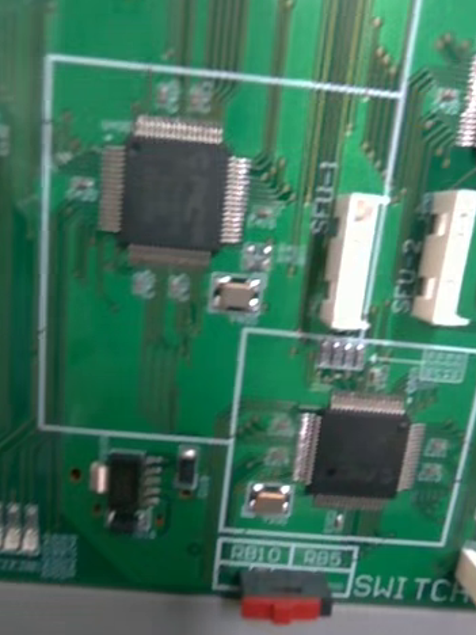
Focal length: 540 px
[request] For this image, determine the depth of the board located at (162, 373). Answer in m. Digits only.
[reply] 0.056
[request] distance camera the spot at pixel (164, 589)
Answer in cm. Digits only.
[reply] 6.1
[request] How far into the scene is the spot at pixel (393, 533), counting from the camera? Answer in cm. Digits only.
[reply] 6.1
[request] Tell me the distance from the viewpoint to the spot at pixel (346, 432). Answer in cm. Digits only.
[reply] 5.7
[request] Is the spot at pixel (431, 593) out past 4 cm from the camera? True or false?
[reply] true
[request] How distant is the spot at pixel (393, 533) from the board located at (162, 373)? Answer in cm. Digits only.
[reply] 3.3
